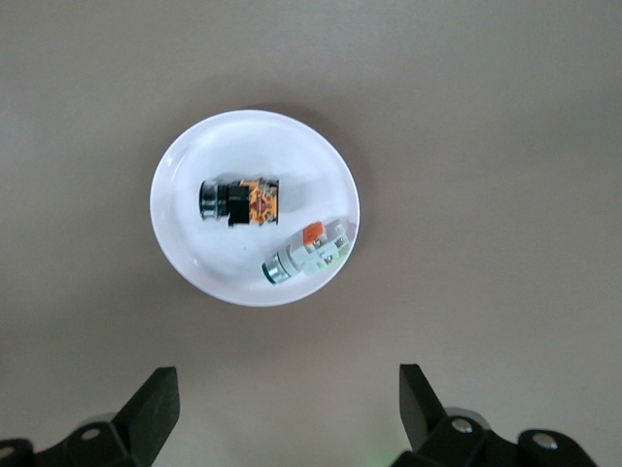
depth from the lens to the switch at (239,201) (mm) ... 315
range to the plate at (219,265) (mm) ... 368
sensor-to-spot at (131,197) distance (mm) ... 344
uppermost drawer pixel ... No uppermost drawer visible
